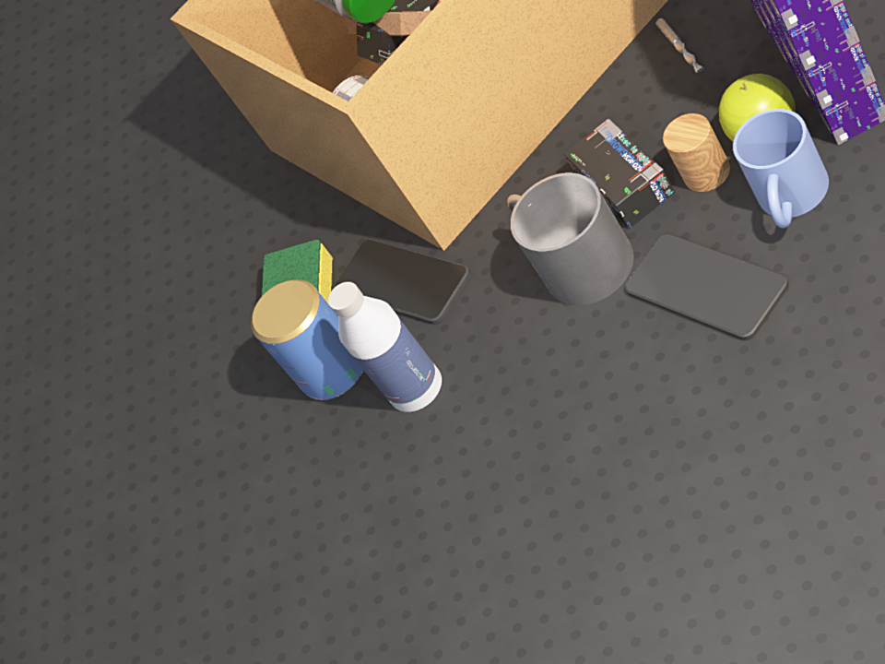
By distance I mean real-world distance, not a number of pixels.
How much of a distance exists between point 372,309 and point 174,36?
2.342 ft

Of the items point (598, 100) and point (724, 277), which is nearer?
point (724, 277)

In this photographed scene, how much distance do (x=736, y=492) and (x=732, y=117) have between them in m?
0.380

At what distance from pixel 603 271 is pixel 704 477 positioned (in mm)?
242

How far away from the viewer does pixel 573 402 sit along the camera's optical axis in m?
1.909

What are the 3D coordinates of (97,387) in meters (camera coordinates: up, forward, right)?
(-0.059, 2.188, -0.366)

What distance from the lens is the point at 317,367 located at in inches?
78.49

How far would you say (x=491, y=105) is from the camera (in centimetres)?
204.8

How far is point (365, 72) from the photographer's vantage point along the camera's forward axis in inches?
90.07

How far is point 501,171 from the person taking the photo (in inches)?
82.52

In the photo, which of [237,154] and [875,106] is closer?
[875,106]

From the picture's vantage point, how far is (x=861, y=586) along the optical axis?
167.9cm

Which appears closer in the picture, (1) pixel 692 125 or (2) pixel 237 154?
(1) pixel 692 125

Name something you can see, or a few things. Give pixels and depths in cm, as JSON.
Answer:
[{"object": "can", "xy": [305, 339], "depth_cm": 196.3}, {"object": "box", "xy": [620, 172], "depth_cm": 199.3}]

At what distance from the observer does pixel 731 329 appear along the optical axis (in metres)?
1.869

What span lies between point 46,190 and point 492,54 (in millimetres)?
653

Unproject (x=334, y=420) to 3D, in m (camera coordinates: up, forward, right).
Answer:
(-0.086, 2.021, -0.106)

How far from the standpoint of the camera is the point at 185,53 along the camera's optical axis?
2447mm
